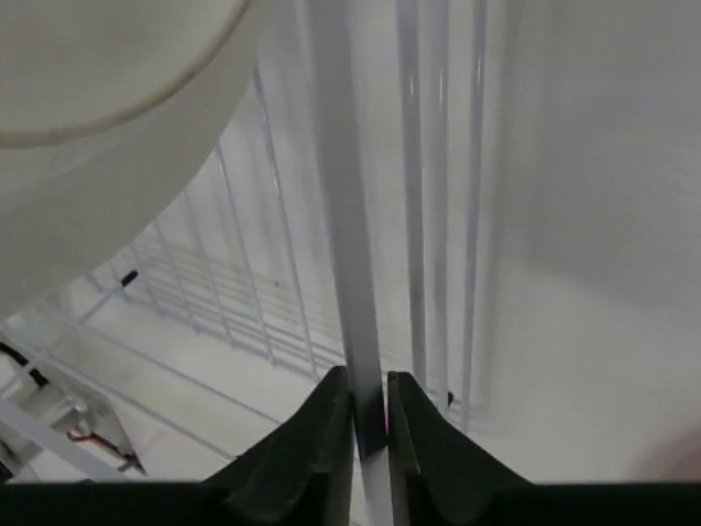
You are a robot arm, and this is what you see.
Question: How far apart, point to point, are point column 585, row 357 and point column 639, row 421? In centimetres, please.
Answer: It comes to 3.5 centimetres.

Question: For this image, determine the depth of point column 291, row 26. In centimetres, please.
Answer: 22.6 centimetres or so.

Question: So how far is point column 436, row 336 from point column 291, row 26? In centimetres, please.
Answer: About 14.0 centimetres.

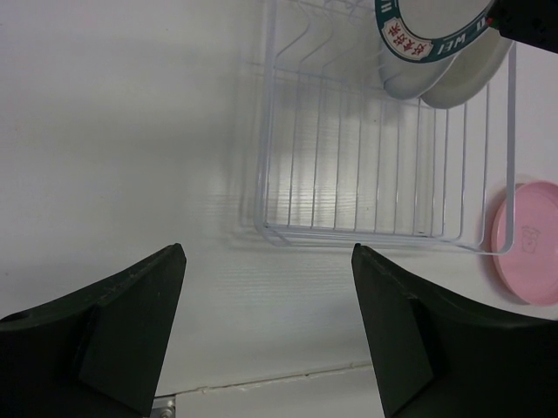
Question: How far apart, point to point, are point column 269, row 30 and point column 110, row 159? In centimetres, please.
Answer: It comes to 25.4 centimetres.

Question: For this image, determine the depth of point column 232, row 74. In centimetres, please.
Answer: 42.1 centimetres or so.

Question: So how far is point column 284, row 284 from point column 232, row 74? In centimetres, please.
Answer: About 26.9 centimetres.

